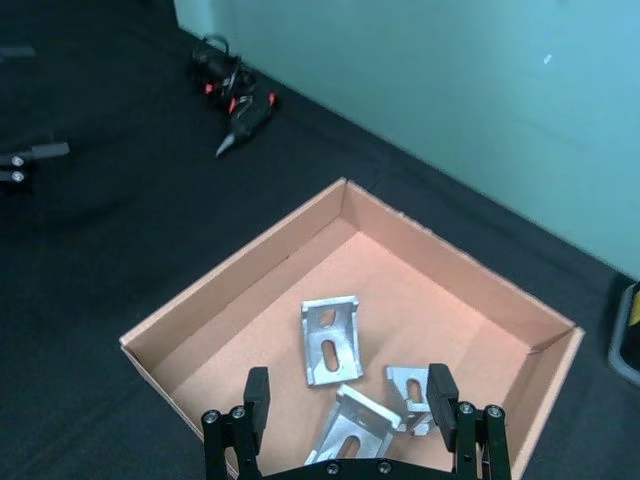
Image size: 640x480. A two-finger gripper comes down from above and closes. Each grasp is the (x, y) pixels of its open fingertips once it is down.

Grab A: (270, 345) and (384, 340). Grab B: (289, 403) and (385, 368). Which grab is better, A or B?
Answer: A

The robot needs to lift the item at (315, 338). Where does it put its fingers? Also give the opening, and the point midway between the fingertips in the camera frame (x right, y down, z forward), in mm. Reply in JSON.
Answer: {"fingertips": [[285, 350], [371, 337]], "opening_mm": 57, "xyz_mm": [6, 66, 253]}

